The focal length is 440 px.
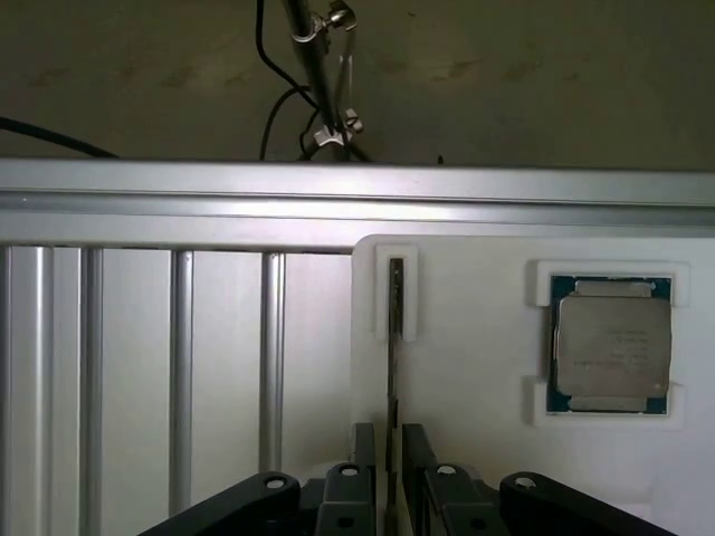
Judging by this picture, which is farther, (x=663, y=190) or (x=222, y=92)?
(x=222, y=92)

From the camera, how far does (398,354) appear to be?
0.582 ft

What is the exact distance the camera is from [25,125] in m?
0.31

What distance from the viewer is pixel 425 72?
1.03 m

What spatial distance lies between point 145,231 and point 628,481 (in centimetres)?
22.5

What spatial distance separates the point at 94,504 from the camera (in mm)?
188

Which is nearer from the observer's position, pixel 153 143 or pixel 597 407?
pixel 597 407

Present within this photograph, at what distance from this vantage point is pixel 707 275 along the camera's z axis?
0.573ft

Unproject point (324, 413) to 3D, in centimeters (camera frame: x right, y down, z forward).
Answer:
(-1.4, 6.0, 18.6)

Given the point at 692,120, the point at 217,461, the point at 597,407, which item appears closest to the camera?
the point at 597,407

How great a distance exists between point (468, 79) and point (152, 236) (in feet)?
3.34

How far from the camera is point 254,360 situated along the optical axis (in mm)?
186

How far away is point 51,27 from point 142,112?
1.001 feet

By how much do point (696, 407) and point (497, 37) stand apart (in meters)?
1.08

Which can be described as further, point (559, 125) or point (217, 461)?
point (559, 125)

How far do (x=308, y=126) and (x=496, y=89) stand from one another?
451 mm

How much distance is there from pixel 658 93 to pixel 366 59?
27.39 inches

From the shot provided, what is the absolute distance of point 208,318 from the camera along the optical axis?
0.19 metres

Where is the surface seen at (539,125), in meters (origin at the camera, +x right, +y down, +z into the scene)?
(0.429, -0.347, 1.028)

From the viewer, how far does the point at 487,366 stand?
0.18 meters

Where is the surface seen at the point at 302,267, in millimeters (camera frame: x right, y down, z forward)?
(-23, -2, 186)

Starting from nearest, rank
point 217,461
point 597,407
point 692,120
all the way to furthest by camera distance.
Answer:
point 597,407, point 217,461, point 692,120

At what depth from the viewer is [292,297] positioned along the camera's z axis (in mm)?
186
